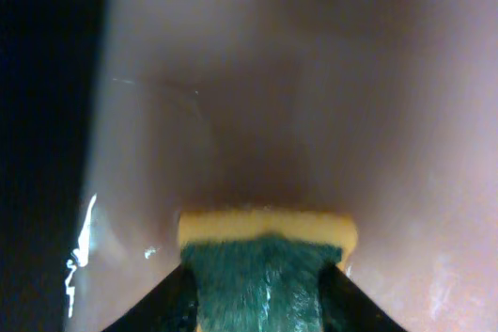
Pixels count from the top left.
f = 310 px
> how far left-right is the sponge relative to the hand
right 3mm
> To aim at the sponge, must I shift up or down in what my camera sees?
up
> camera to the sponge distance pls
87mm
